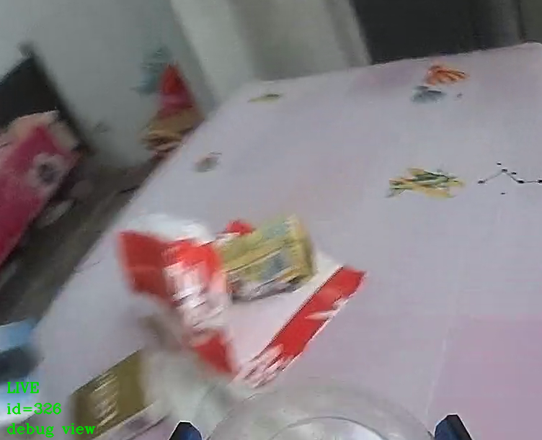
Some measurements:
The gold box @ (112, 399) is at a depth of 29 centimeters.
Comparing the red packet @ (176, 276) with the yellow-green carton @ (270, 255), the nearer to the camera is the red packet.
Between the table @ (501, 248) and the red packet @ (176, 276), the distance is 22 centimeters.
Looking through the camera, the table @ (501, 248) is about 28 centimeters away.
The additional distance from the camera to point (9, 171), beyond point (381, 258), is 168 centimeters.
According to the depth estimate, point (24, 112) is 232 centimeters from the camera.
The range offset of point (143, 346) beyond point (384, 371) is 11 centimeters.
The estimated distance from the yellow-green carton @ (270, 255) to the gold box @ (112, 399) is 16 centimeters.
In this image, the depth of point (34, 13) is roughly 195 centimeters.
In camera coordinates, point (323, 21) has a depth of 93 centimeters.
